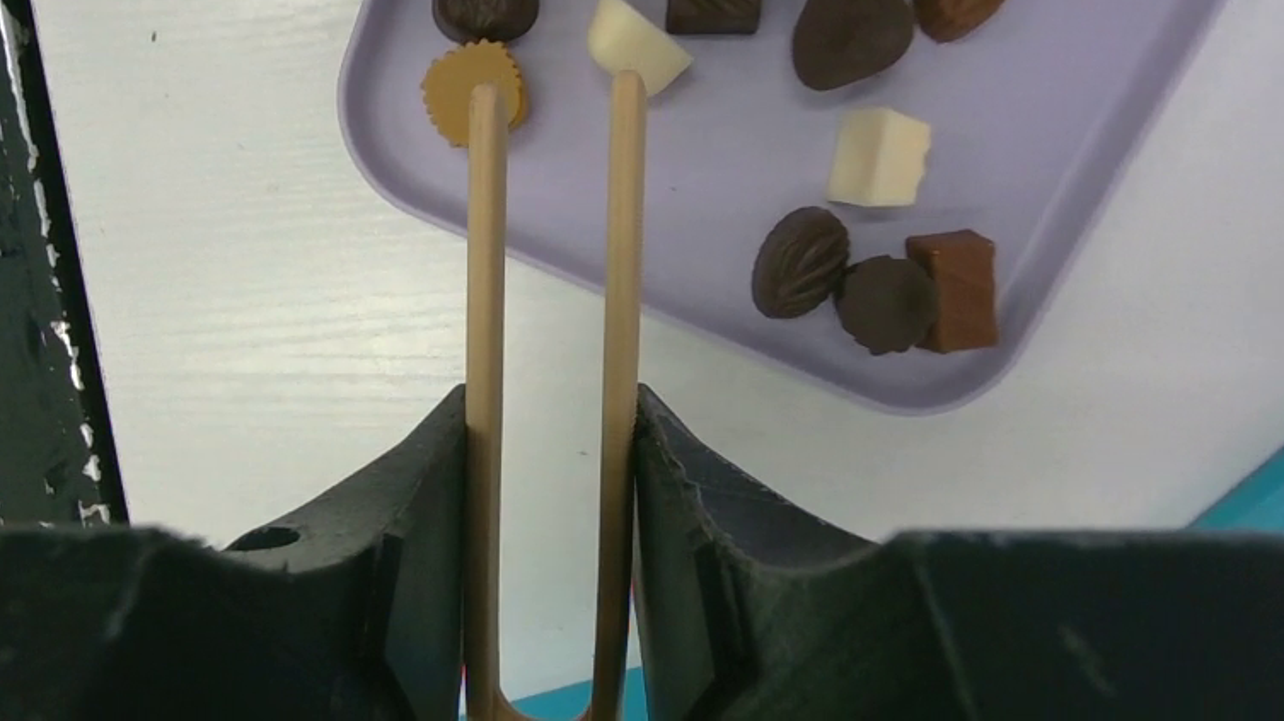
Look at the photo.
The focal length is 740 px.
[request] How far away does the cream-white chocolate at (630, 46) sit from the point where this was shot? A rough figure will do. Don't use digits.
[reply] Twenty centimetres.
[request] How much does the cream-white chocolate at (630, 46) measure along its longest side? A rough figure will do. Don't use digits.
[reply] Three centimetres.
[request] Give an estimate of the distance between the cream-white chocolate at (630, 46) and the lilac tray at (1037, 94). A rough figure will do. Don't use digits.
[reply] Thirteen centimetres.
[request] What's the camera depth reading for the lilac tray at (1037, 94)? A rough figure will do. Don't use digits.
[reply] Twenty-two centimetres.
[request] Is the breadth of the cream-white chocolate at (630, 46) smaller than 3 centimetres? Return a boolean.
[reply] True
